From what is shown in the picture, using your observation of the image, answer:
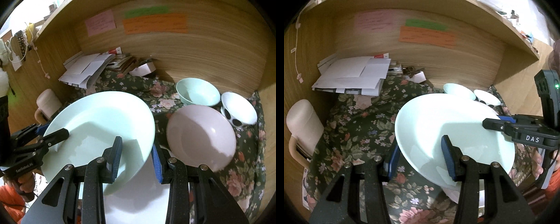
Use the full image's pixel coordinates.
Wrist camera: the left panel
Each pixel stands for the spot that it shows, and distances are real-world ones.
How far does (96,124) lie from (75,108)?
65mm

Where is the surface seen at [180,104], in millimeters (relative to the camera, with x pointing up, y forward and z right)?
(29, 306, 139)

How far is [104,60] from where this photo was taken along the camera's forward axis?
283 mm

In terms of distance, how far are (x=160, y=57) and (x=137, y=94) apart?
0.15 metres

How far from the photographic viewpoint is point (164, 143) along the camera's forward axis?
0.759 ft

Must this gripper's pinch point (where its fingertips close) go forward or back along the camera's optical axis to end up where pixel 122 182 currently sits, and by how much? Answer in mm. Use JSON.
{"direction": "back", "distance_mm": 47}

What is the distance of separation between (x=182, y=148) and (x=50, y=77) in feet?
1.64

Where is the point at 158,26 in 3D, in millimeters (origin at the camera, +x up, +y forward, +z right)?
(269, 236, 72)

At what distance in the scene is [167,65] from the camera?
33.3 centimetres

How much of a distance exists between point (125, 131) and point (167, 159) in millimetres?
73

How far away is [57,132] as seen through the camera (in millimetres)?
128

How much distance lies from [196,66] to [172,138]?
26.2cm

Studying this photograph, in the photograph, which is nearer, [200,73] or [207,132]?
[207,132]

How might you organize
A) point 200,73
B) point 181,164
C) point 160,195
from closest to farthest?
point 181,164, point 160,195, point 200,73

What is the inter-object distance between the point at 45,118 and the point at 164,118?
0.45 m

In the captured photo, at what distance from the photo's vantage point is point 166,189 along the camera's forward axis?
15.8 cm

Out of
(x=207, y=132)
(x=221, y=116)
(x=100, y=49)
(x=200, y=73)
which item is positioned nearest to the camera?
(x=221, y=116)

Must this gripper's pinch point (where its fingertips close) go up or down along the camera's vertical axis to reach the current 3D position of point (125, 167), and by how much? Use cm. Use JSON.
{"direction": "down", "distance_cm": 1.9}

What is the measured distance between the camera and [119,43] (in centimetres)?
33.3

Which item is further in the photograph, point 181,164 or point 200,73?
point 200,73

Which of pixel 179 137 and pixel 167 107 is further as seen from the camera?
pixel 167 107

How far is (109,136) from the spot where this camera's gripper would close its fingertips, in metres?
0.04

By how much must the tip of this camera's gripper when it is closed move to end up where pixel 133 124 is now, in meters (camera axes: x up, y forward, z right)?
(0.023, 0.010, -0.003)

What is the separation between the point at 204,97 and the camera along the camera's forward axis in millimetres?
302

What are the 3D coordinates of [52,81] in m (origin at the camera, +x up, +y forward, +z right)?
(0.133, 0.318, -0.336)

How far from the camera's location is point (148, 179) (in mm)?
182

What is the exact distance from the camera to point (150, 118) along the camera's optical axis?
0.12 metres
